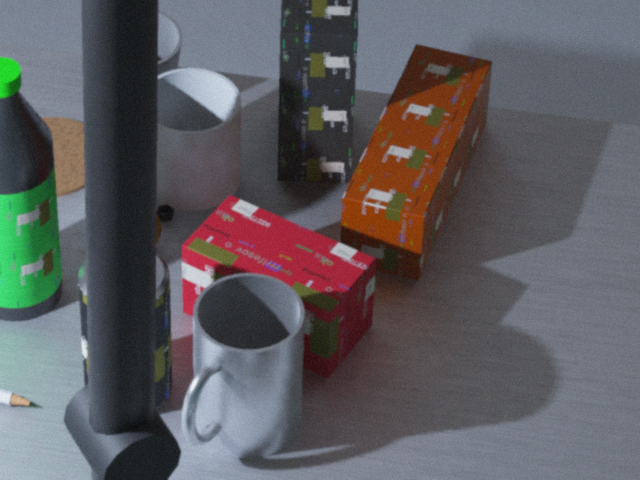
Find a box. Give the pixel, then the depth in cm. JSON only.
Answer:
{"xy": [317, 90], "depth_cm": 192.0}

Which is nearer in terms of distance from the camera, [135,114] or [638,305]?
[135,114]

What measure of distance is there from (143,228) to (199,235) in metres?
0.381

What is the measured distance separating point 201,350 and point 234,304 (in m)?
0.062

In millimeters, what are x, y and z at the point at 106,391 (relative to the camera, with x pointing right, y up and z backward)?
(-137, -97, -1543)

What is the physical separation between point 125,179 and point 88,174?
26mm

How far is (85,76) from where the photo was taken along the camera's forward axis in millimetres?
1381

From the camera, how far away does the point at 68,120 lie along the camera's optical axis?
2.030 m

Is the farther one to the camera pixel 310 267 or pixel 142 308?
pixel 310 267

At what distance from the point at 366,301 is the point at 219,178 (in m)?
0.186

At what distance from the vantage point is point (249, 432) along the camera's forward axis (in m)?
1.751

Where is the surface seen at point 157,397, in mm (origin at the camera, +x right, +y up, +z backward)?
(-121, -117, -1791)

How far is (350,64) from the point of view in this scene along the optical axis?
190.1cm

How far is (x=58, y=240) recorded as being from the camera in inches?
72.74

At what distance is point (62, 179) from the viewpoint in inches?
77.84

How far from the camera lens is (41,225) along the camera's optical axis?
1808 millimetres

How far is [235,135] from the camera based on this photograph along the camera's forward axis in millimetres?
1934
